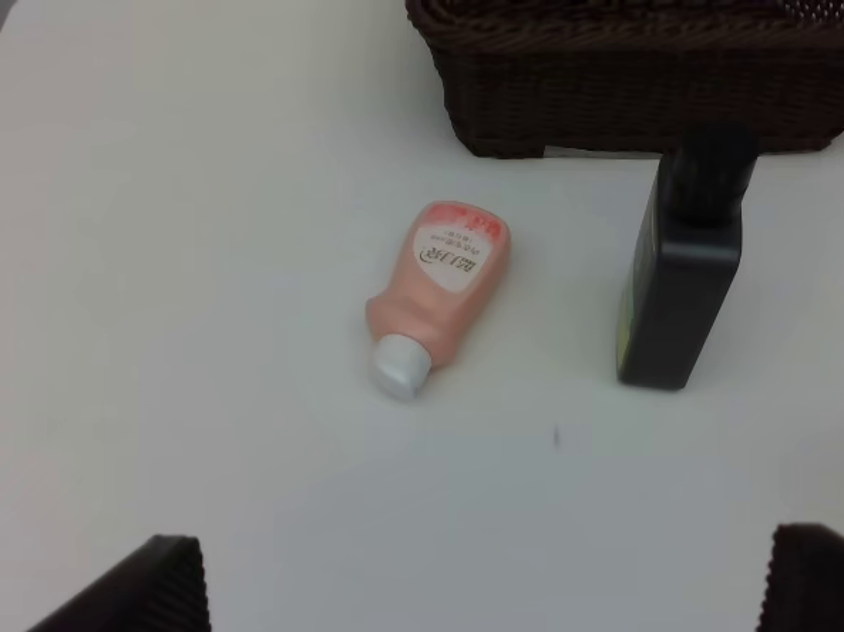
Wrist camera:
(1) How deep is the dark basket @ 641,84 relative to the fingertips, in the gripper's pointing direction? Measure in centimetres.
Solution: 39.2 cm
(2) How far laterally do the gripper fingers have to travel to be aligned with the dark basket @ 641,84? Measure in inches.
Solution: right 3.8 in
